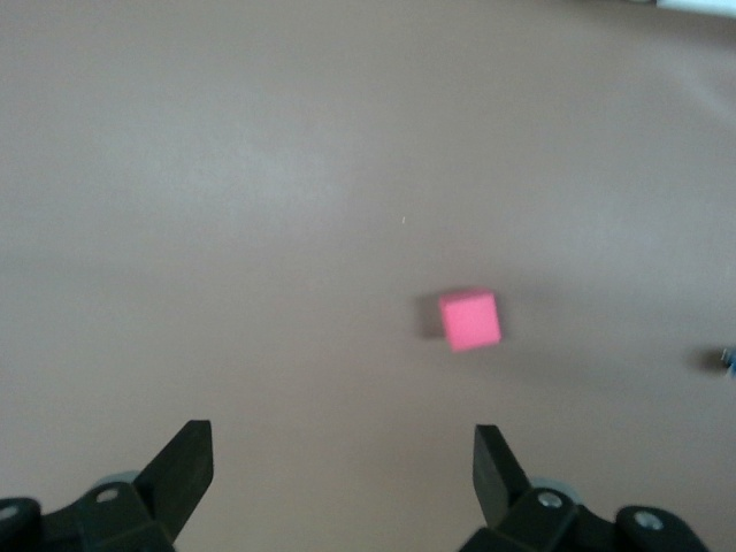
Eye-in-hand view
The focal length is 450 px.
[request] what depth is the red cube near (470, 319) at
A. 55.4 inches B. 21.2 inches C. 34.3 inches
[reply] B
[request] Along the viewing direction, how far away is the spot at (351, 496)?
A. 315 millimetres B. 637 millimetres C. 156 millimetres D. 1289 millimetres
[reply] B
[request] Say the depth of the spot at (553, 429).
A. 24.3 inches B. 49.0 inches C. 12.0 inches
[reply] A
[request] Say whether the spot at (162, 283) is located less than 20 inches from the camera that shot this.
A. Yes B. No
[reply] B
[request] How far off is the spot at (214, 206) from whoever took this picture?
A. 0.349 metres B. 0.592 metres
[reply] B
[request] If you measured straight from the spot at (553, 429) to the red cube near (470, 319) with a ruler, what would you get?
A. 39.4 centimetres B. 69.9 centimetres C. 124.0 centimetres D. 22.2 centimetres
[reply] D
